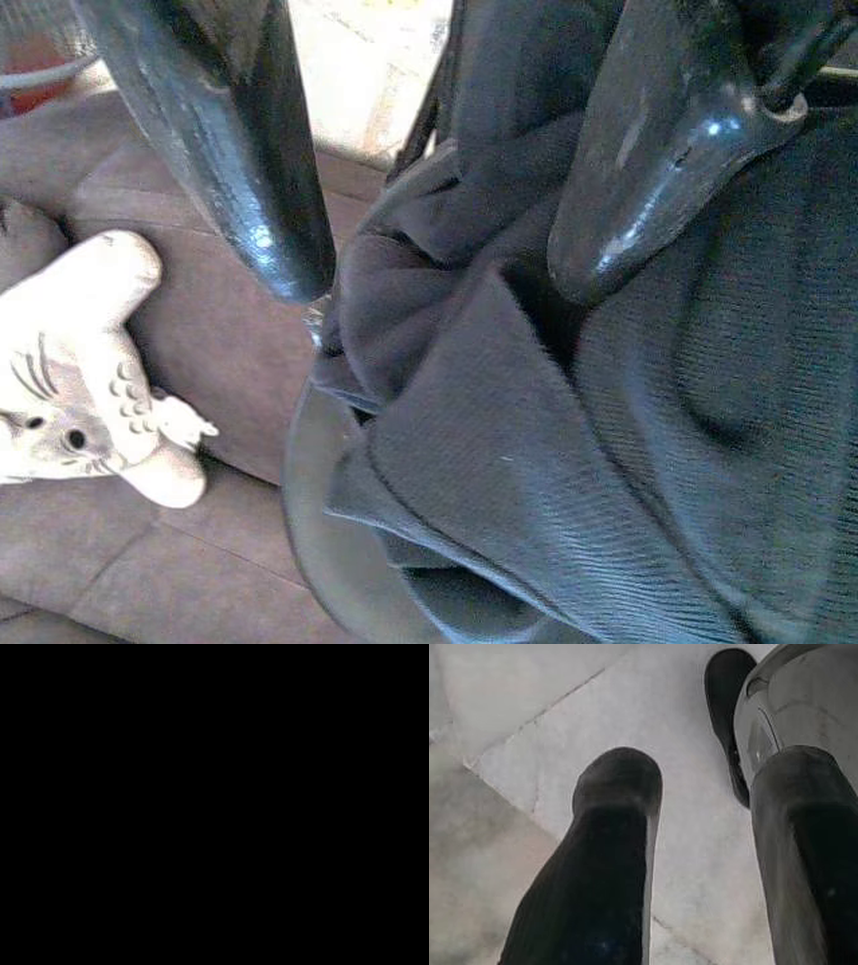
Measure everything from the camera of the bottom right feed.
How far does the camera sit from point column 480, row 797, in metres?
~0.612 m
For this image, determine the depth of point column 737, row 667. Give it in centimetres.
~53.5 cm
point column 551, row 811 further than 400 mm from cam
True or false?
True
